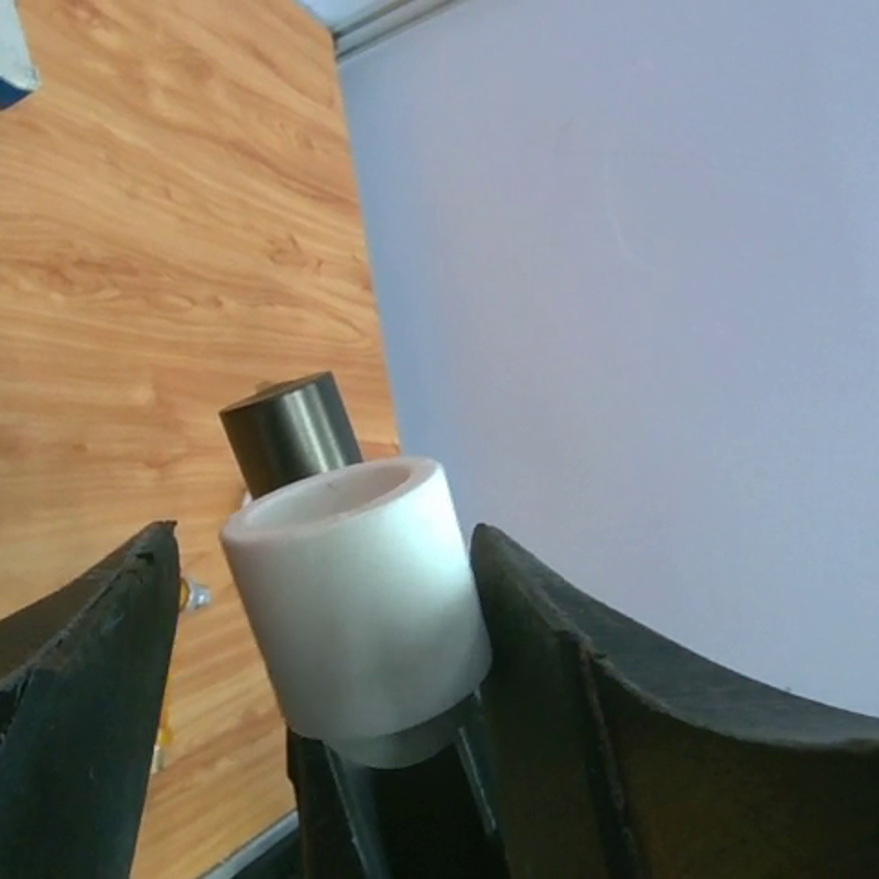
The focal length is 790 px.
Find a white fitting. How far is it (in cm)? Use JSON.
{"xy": [345, 548], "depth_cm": 10.6}
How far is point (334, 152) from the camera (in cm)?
79.5
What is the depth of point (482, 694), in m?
0.129
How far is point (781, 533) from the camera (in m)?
0.684
